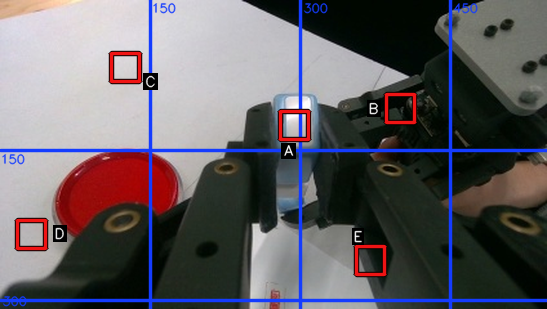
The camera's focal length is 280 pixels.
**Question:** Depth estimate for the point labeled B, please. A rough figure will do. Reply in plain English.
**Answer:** Around 18 centimetres.

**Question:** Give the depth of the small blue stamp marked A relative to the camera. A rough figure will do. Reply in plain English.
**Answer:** Close to 10 centimetres.

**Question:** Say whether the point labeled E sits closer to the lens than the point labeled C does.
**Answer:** Yes.

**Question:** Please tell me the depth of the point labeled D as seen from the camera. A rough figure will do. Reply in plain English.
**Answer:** The depth is 17 centimetres.

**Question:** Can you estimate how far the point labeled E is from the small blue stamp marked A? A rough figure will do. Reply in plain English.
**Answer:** Roughly 5 centimetres.

